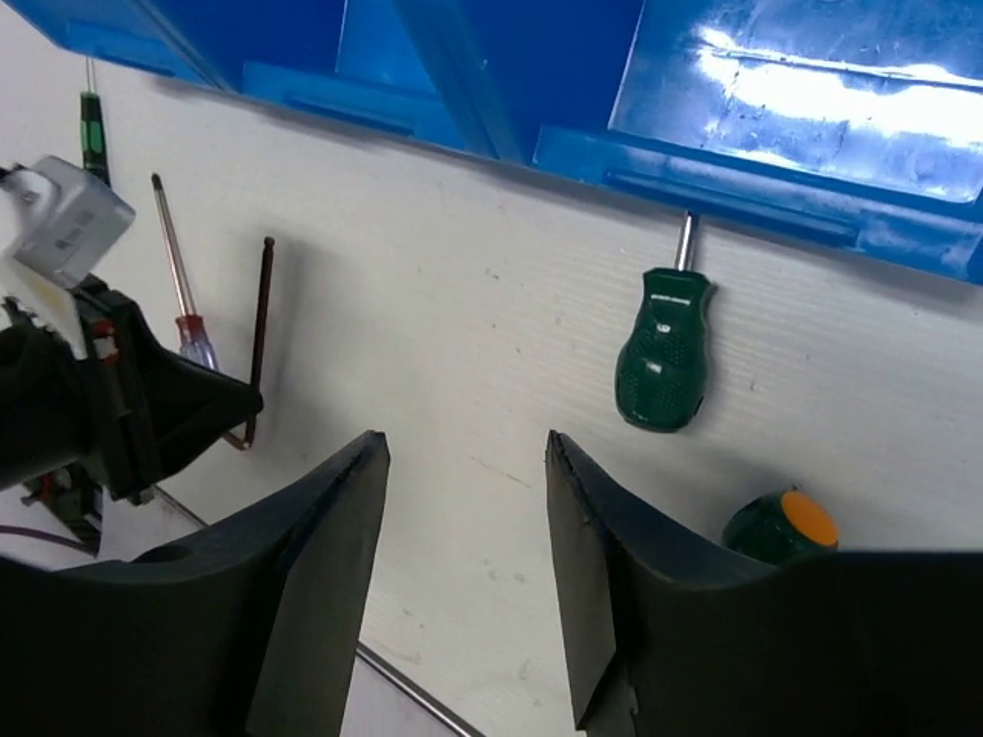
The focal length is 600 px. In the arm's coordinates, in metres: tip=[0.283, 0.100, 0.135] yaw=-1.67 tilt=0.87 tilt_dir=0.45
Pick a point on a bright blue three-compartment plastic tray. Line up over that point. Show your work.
Bright blue three-compartment plastic tray: at (820, 122)
Where the gripper would land: (609, 384)
Offset right in the picture ~ 0.063 m
Offset up in the picture ~ 0.093 m
Picture right, in the arm's axes = (cos(yaw), sin(yaw)) = (cos(-1.67), sin(-1.67)) = (-0.099, -0.995)
Picture up, in the arm's axes = (-sin(yaw), cos(yaw)) = (0.995, -0.099)
Move = offset right * picture right + offset up * picture up = 0.063 * (-0.099, -0.995) + 0.093 * (0.995, -0.099) = (0.086, -0.072) m
Target = tip + move = (0.283, 0.100) + (0.086, -0.072) = (0.369, 0.028) m
Length of the move = sqrt(0.086**2 + (-0.072)**2) = 0.112 m
Lined up before moving (within 0.02 m)? 0.112 >= 0.02, so no
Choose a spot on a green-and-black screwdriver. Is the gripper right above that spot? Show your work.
Green-and-black screwdriver: at (94, 131)
Where the gripper would land: (609, 384)
Offset right in the picture ~ -0.394 m
Offset up in the picture ~ 0.139 m
Picture right, in the arm's axes = (cos(yaw), sin(yaw)) = (cos(-1.67), sin(-1.67)) = (-0.099, -0.995)
Picture up, in the arm's axes = (-sin(yaw), cos(yaw)) = (0.995, -0.099)
Move = offset right * picture right + offset up * picture up = -0.394 * (-0.099, -0.995) + 0.139 * (0.995, -0.099) = (0.177, 0.378) m
Target = tip + move = (0.283, 0.100) + (0.177, 0.378) = (0.460, 0.478) m
Length of the move = sqrt(0.177**2 + 0.378**2) = 0.417 m
Lined up (within 0.02 m)? 0.417 >= 0.02, so no
